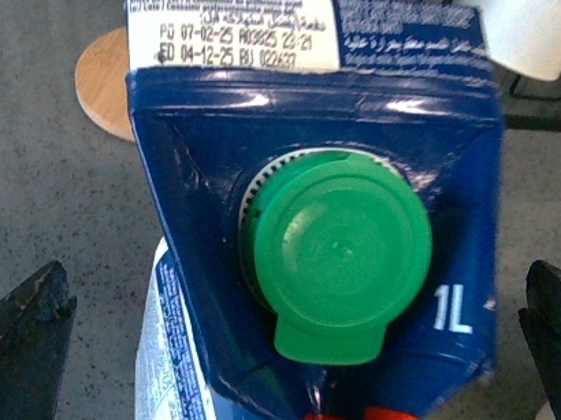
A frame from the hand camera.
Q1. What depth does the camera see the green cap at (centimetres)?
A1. 8 cm

